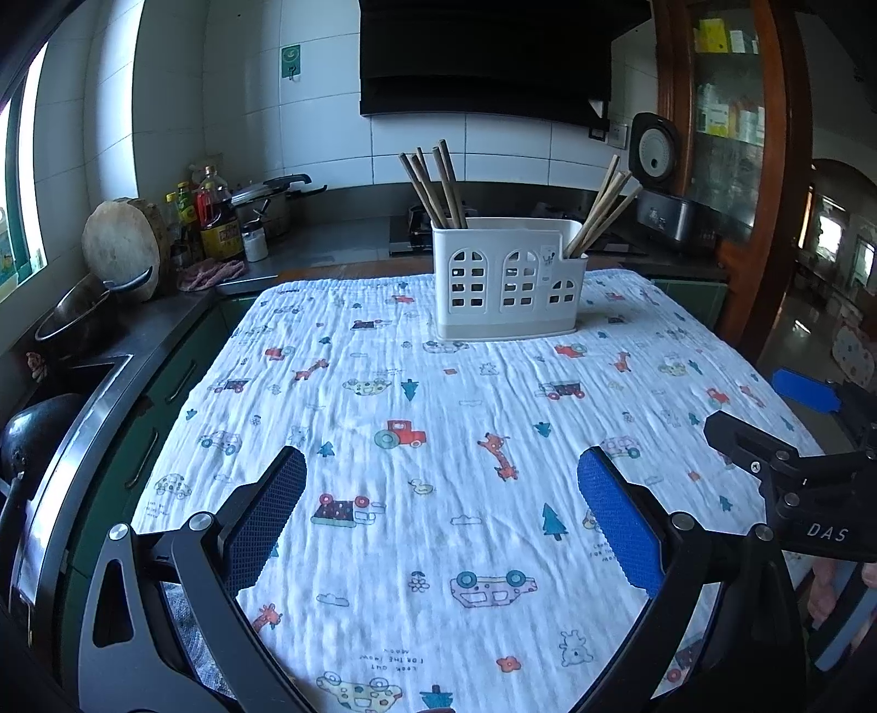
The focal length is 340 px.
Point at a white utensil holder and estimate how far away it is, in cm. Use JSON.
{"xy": [504, 276], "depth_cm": 38.0}
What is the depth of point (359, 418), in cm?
31.4
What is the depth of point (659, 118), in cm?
83.0
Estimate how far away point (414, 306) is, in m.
0.505
